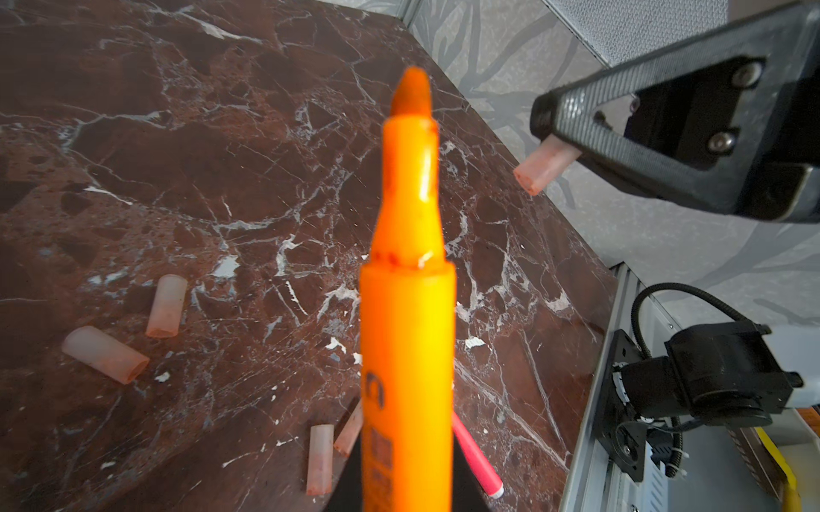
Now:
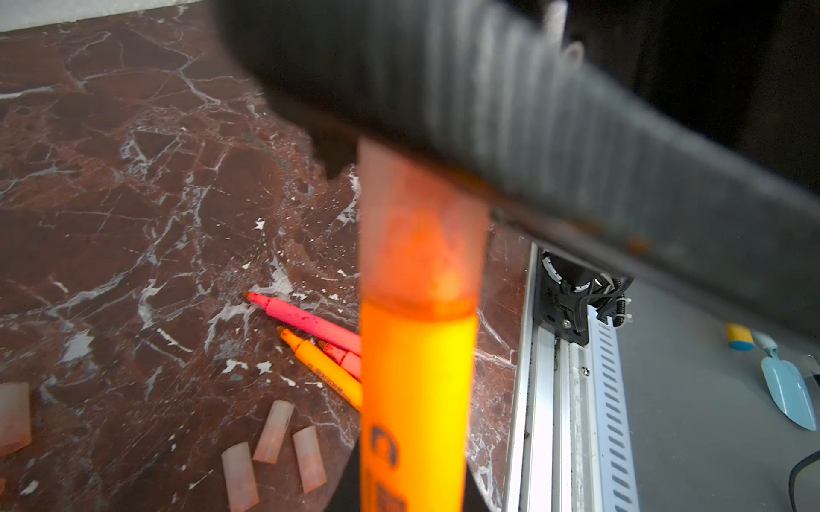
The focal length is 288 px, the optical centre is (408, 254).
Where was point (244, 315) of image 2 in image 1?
[353, 301]
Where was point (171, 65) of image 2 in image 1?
[347, 57]
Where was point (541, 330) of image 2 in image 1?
[597, 444]
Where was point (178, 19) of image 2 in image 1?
[360, 22]
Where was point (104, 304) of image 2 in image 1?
[253, 239]
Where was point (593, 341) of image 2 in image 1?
[646, 483]
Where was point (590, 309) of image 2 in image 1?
[647, 446]
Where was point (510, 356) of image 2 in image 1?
[565, 457]
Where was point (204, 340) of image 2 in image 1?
[319, 309]
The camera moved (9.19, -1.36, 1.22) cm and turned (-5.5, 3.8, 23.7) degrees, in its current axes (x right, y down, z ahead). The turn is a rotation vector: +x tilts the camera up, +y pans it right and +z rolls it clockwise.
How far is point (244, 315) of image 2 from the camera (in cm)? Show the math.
Same point in image 1: (353, 301)
Lens distortion: small
Corrected for the turn = (353, 301) rotated by (5.5, -3.8, -23.7) degrees = (352, 296)
Disparity in x = 352 - 244 = 108 px
Pixels from centre = 352 - 408 = -56 px
Depth = (focal length * move right - pixels from centre * move ahead) / disparity = (288 * 9.19 - (-56) * 1.22) / 108 = (2646.72 - (-68.32)) / 108 = 2715.04 / 108 = 25.1 cm
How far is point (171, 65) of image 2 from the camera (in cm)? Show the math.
Same point in image 1: (347, 57)
Lens distortion: small, but non-square pixels can throw off triangulation
Depth by eye ~ 40.8 cm
